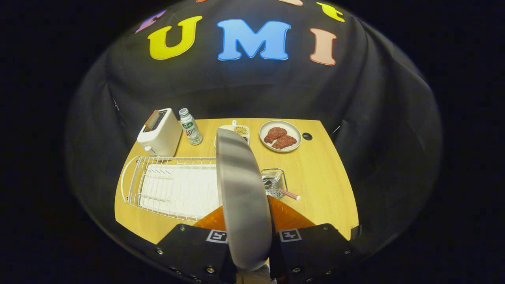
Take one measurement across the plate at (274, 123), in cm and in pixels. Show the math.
Physical size ≈ 20.5 cm
Opposite edges: (259, 136), (301, 136)
Size in pixels = 301 - 259 = 42 px
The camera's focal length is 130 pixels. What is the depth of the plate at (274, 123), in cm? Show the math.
Distance = focal length · physical size / size in pixels = 130 · 20.5 / 42 = 63.5 cm
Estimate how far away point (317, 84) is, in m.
0.612
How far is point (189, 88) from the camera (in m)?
0.558
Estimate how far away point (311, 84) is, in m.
0.614
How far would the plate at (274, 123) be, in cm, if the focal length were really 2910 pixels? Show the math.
Distance = focal length · physical size / size in pixels = 2910 · 20.5 / 42 = 1420.4 cm
